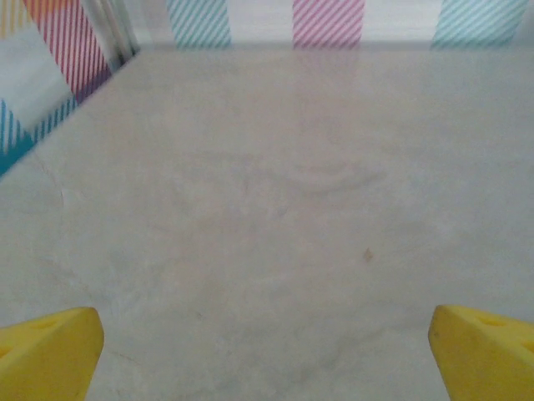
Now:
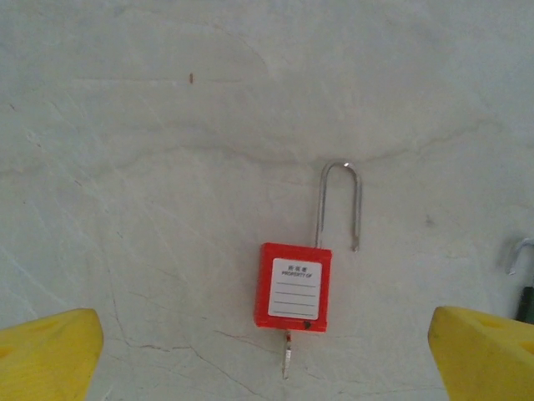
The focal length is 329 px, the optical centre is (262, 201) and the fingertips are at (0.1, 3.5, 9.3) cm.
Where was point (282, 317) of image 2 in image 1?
out of view
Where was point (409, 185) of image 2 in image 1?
out of view
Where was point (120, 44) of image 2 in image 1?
[290, 237]
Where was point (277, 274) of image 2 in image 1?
out of view
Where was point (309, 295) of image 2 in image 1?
out of view
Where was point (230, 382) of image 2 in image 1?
out of view
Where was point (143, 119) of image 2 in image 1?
[333, 304]
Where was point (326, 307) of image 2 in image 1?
out of view
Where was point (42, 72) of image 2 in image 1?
[224, 275]
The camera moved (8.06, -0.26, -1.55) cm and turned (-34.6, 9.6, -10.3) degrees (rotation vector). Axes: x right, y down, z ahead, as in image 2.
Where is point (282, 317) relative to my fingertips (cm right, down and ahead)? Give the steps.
Same point in image 1: out of view, so can't triangulate
Estimated depth ~ 17.4 cm
Right of the camera = (x - centre x) * depth / focal length = (282 - 262) * 17.4 / 329 = 1.1 cm
Down from the camera = (y - centre y) * depth / focal length = (317 - 201) * 17.4 / 329 = 6.1 cm
From the fingertips = (right, down, depth) - fingertips = (1.1, 6.1, 17.4) - (0.1, 3.5, 9.3) = (1.0, 2.6, 8.1) cm
Is that point where the fingertips would close? no
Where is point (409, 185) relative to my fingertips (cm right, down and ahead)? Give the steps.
Same point in image 1: out of view, so can't triangulate
Estimated depth ~ 21.7 cm
Right of the camera = (x - centre x) * depth / focal length = (409 - 262) * 21.7 / 329 = 9.7 cm
Down from the camera = (y - centre y) * depth / focal length = (185 - 201) * 21.7 / 329 = -1.1 cm
From the fingertips = (right, down, depth) - fingertips = (9.7, -1.1, 21.7) - (0.1, 3.5, 9.3) = (9.6, -4.6, 12.4) cm
Is that point where the fingertips would close? no
